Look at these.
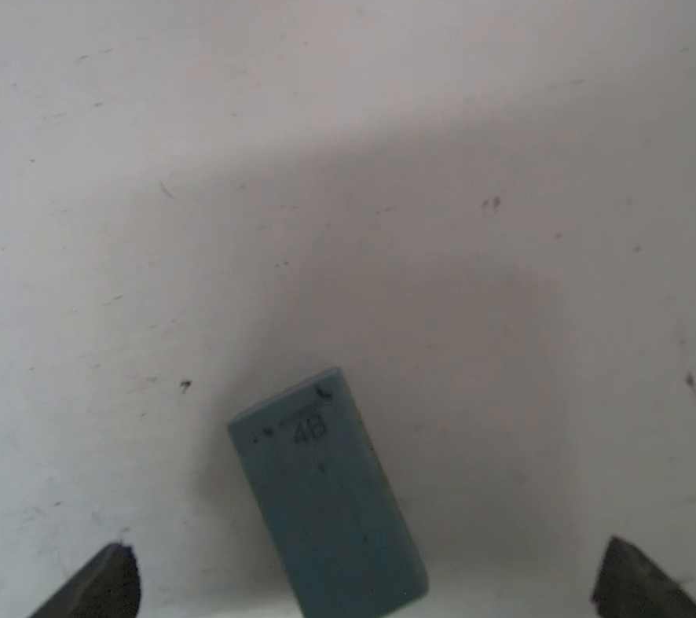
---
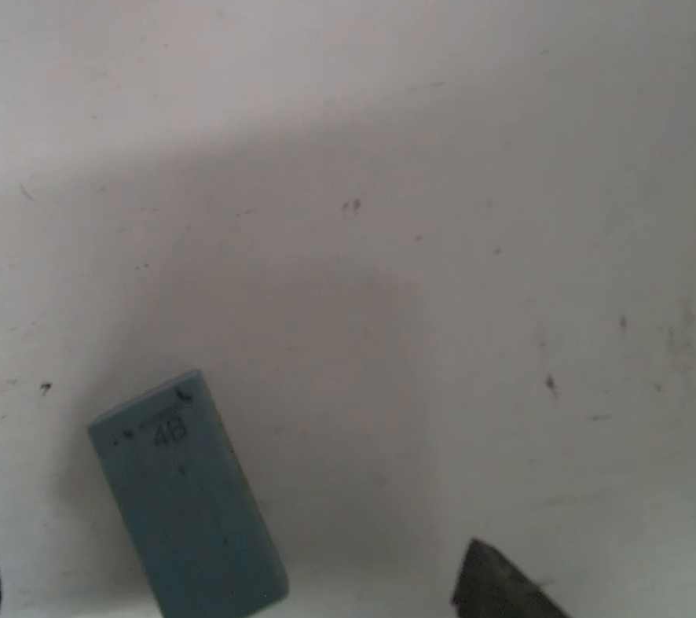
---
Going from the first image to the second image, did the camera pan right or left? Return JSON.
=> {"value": "right"}
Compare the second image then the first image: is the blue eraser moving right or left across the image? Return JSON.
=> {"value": "right"}
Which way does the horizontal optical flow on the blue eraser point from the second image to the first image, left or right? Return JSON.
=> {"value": "right"}
